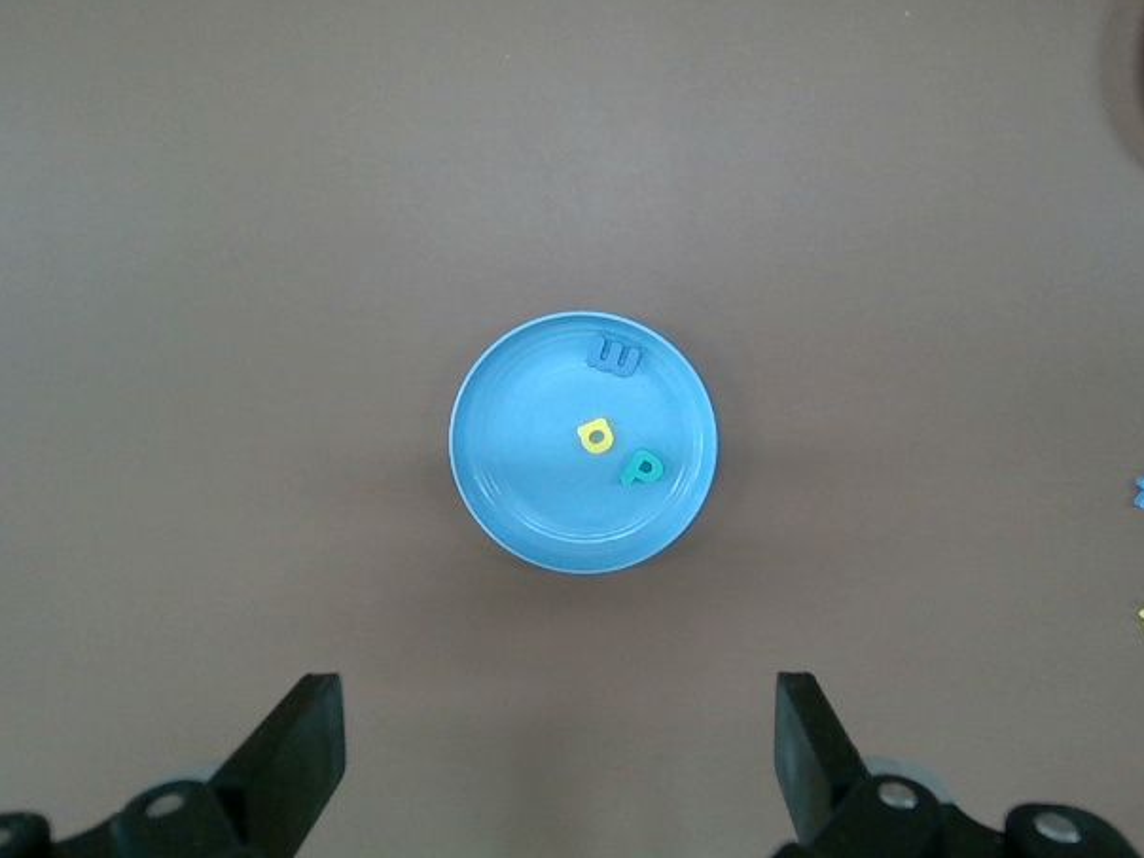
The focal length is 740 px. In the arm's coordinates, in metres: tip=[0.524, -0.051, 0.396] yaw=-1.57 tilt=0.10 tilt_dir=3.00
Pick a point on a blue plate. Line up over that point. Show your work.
Blue plate: pixel (584, 421)
Spot straight below the gripper: (602, 393)
Offset right in the picture ≈ -0.014 m
Offset up in the picture ≈ -0.021 m
Picture right, in the arm's axes = (cos(yaw), sin(yaw)) = (cos(-1.57), sin(-1.57)) = (0.001, -1.000)
Picture up, in the arm's axes = (-sin(yaw), cos(yaw)) = (1.000, 0.001)
Move = offset right * picture right + offset up * picture up = -0.014 * (0.001, -1.000) + (-0.021) * (1.000, 0.001) = (-0.021, 0.014) m
Target = tip + move = (0.524, -0.051) + (-0.021, 0.014) = (0.503, -0.037) m
Distance to move = sqrt((-0.021)^2 + 0.014^2) = 0.025 m
Lined up already (within 0.02 m)? 0.025 >= 0.02, so no
